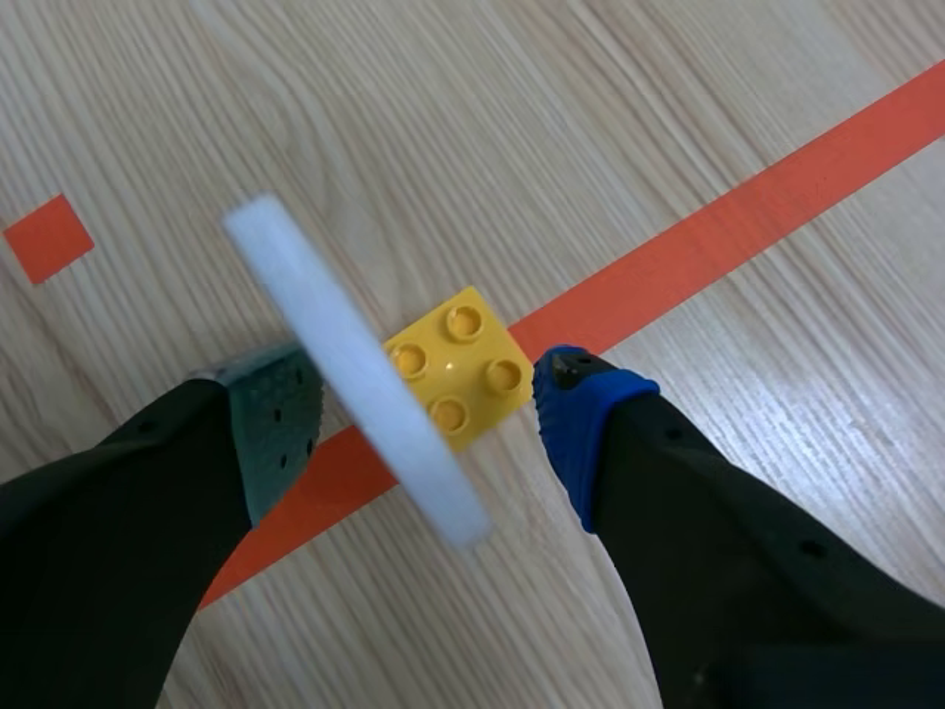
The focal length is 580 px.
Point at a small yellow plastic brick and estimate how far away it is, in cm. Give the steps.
Pixel: (458, 358)
Edges: (427, 314), (500, 420)
Span in the image = sqrt((500 - 427)**2 + (420 - 314)**2) = 129 px
Actual span ~ 3.1 cm
Depth = focal length * actual span / span in the image = 580 * 3.1 / 129 = 13.9 cm
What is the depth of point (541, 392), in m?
0.14
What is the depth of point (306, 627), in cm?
14.7
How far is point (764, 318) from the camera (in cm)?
16.5
